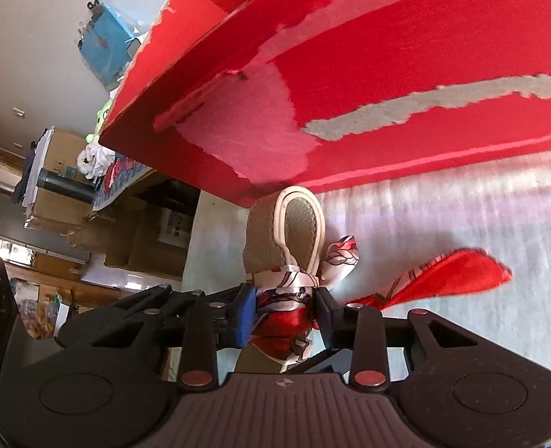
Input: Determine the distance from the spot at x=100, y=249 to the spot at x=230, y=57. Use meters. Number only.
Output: 1.117
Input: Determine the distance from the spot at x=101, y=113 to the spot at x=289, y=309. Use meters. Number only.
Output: 0.913
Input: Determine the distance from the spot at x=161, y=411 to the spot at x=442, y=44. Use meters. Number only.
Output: 0.113
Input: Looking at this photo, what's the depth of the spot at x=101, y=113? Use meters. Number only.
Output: 0.751
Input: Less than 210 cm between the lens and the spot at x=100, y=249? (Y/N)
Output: Y.
